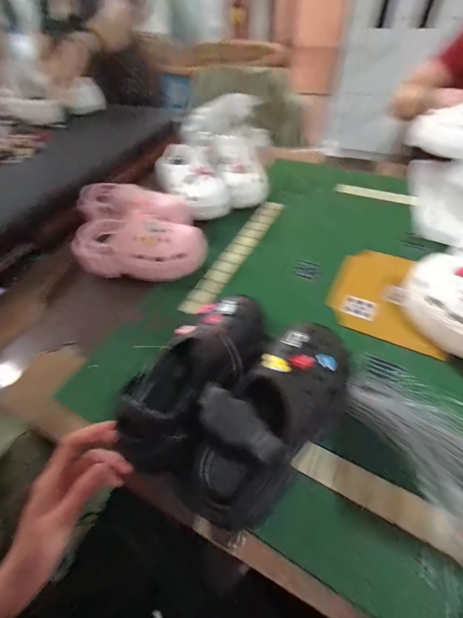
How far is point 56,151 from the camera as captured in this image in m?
0.983

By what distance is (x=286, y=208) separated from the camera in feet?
2.259

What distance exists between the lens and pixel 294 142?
1261mm

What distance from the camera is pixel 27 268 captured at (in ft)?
2.177

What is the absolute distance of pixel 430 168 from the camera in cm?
73.6

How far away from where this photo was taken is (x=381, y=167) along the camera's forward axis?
0.896 meters

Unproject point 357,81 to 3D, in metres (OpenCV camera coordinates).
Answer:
(0.927, -1.671, 2.125)

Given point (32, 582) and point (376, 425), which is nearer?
point (32, 582)

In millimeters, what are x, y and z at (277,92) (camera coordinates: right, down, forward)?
(186, -870, 1163)

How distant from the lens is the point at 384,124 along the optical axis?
2232 mm

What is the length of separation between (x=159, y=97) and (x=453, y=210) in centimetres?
159.8

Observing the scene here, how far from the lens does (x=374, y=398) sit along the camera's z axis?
40.2 cm

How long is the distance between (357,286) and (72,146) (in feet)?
3.583

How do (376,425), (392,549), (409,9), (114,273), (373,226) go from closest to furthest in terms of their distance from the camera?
(392,549) → (376,425) → (114,273) → (373,226) → (409,9)

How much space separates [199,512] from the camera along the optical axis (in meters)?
0.337

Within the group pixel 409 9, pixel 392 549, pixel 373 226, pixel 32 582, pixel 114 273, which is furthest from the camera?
pixel 409 9

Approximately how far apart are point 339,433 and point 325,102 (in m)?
2.713

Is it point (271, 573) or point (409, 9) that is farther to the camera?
point (409, 9)

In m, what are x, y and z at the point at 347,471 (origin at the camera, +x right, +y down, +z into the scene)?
(0.144, 0.201, 0.359)

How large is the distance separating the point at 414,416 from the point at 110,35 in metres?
1.489

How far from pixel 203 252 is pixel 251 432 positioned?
40.4 cm

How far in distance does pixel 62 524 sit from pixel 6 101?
4.572 feet

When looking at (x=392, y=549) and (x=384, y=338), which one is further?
(x=384, y=338)
